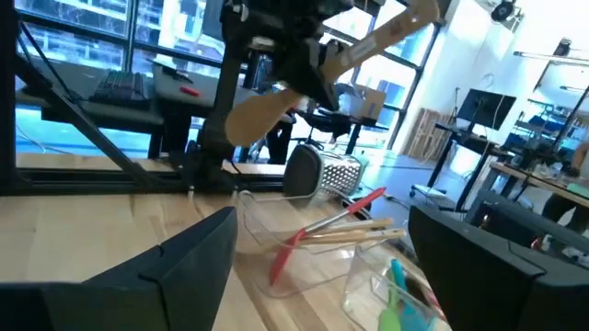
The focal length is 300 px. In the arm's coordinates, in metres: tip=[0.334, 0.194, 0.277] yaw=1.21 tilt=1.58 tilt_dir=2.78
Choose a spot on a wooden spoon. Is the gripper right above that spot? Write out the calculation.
Wooden spoon: at (391, 31)
Going straight down, the gripper lands: below the picture
Gap right in the picture ≈ 0.067 m
Gap up in the picture ≈ 0.248 m
Picture right, in the arm's axes = (cos(yaw), sin(yaw)) = (cos(1.21), sin(1.21)) = (0.353, 0.936)
Picture up, in the arm's axes = (-sin(yaw), cos(yaw)) = (-0.936, 0.353)
Move = gap right × picture right + gap up × picture up = 0.067 × (0.353, 0.936) + 0.248 × (-0.936, 0.353) = (-0.208, 0.150) m
Goal = tip + move = (0.334, 0.194) + (-0.208, 0.150) = (0.126, 0.344) m
Length of the move = √((-0.208)² + 0.150²) = 0.256 m
Lined up (within 0.02 m)? 0.256 ≥ 0.02, so no
